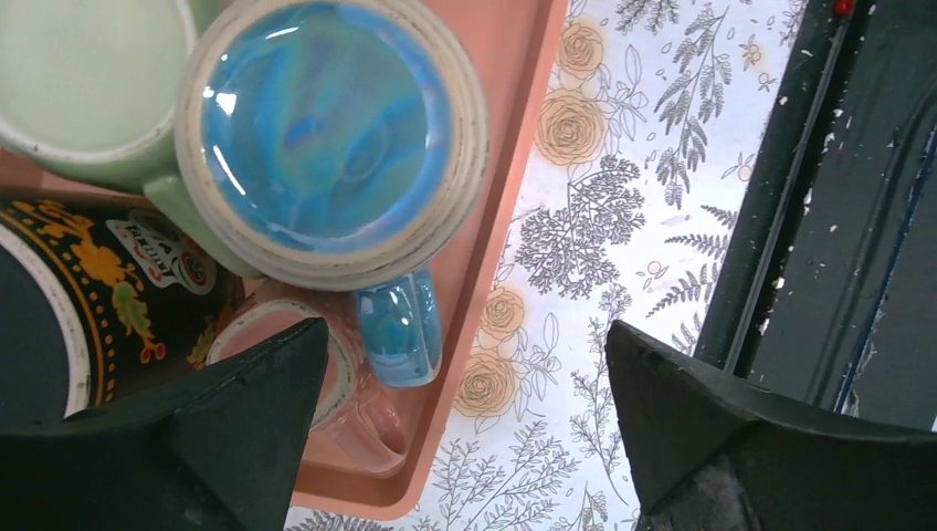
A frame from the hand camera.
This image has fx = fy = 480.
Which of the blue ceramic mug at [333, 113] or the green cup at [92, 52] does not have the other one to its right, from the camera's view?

the blue ceramic mug

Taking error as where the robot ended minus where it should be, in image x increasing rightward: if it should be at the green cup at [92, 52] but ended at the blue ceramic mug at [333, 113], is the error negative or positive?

positive

